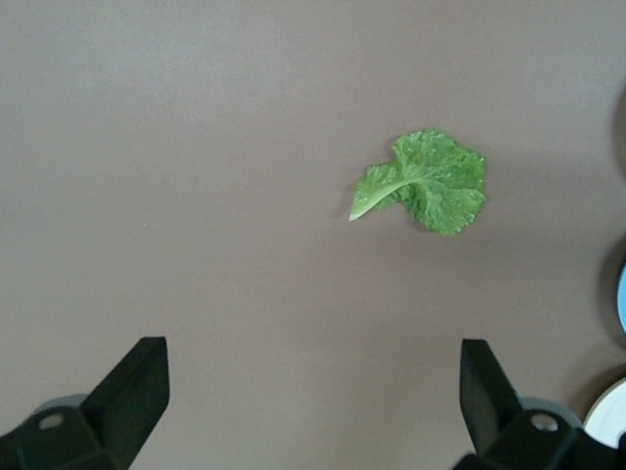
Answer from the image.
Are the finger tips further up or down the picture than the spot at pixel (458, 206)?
Down
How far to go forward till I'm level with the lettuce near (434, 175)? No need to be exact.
43 centimeters
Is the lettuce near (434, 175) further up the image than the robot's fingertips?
Yes
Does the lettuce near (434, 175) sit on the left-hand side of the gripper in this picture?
No
